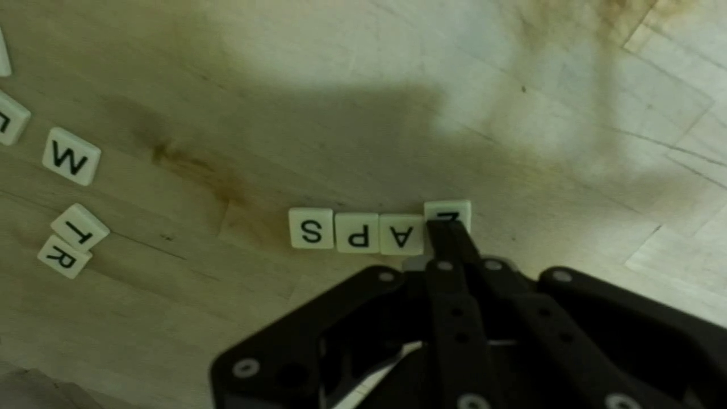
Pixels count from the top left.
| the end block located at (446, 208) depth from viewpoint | 172 mm. |
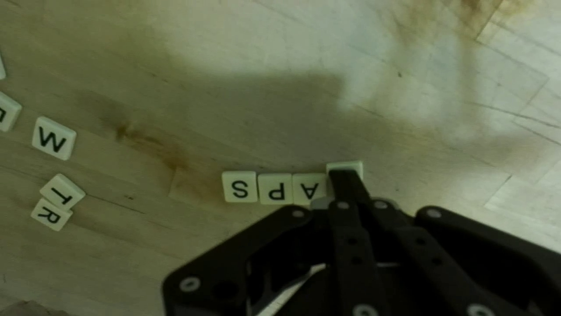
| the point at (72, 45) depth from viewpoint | 149 mm. |
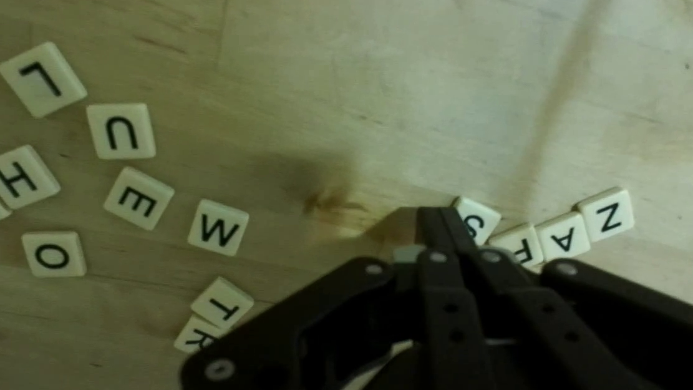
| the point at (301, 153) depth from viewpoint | 166 mm. |
